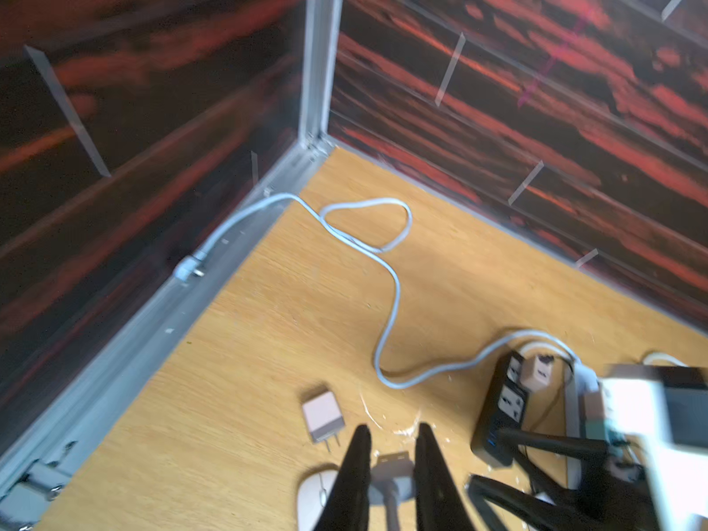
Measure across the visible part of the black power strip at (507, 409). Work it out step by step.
Physical span ≈ 5.9 cm
Edges: (482, 404), (524, 414)
Span in pixels = √((524 − 482)² + (414 − 404)²) = 43 px
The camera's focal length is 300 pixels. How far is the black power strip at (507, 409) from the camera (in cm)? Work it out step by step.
Depth = focal length × physical span / span in pixels = 300 × 5.9 / 43 = 41.2 cm
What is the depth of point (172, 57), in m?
0.309
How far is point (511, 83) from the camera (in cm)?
48.2
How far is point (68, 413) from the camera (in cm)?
33.1
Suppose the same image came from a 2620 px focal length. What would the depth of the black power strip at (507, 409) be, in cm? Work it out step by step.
Depth = focal length × physical span / span in pixels = 2620 × 5.9 / 43 = 359.5 cm
